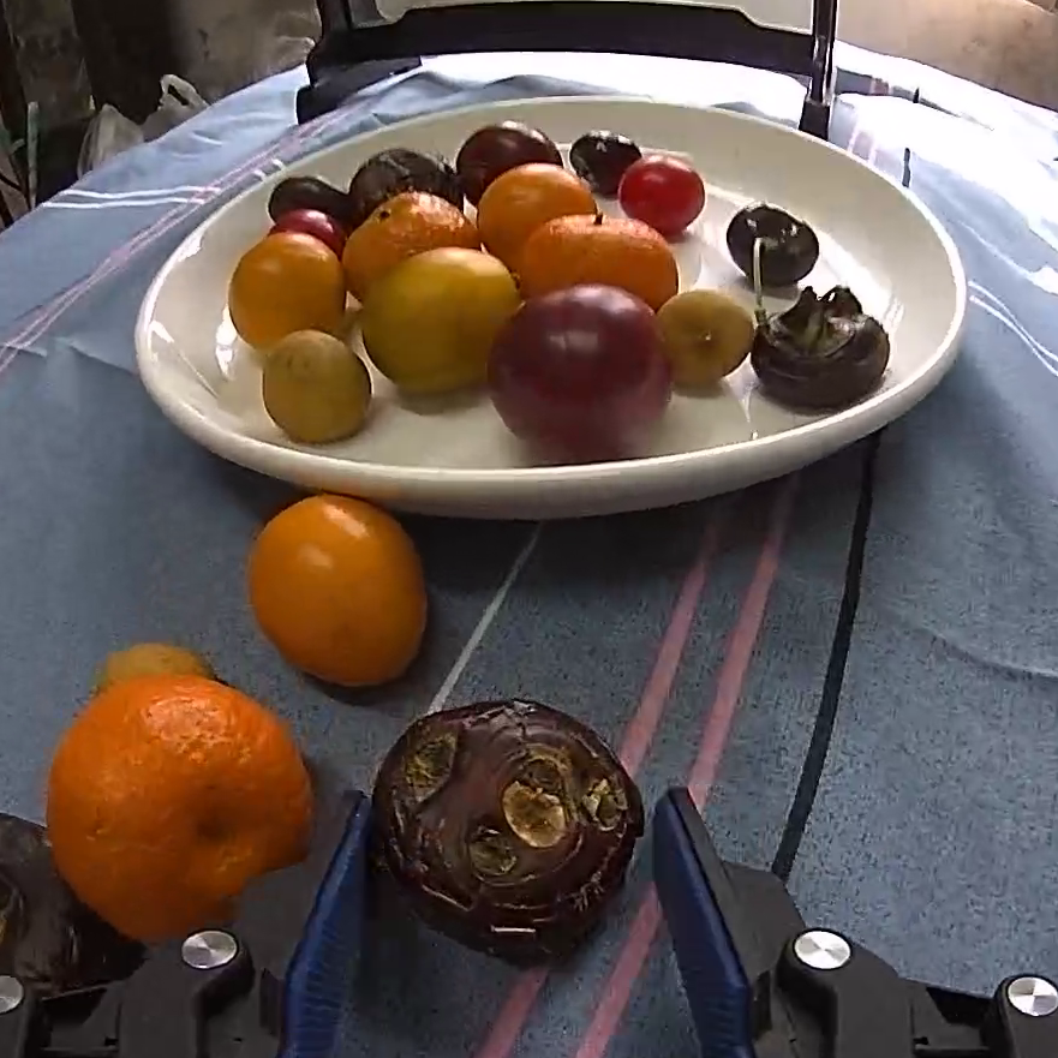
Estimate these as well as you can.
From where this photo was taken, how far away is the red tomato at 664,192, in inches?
Approximately 8.7 in
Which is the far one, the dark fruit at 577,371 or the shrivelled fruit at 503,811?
The dark fruit
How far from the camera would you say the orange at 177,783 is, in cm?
Approximately 9.7 cm
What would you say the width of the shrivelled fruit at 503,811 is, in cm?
Approximately 4.2 cm
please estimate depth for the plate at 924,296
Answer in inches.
Approximately 6.8 in
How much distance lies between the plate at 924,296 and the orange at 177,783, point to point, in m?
Approximately 0.215 m
